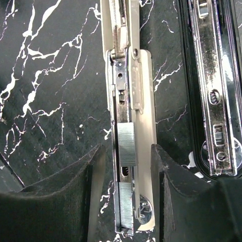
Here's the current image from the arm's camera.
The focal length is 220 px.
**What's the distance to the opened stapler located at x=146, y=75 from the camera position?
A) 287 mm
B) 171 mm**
B

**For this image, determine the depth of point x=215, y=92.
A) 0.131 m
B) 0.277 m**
A

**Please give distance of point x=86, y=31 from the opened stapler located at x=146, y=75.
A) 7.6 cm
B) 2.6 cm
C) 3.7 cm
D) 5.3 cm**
A

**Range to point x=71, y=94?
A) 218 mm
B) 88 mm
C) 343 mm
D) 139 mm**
A

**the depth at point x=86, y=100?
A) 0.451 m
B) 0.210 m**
B

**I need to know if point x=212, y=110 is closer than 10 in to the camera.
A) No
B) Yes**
B

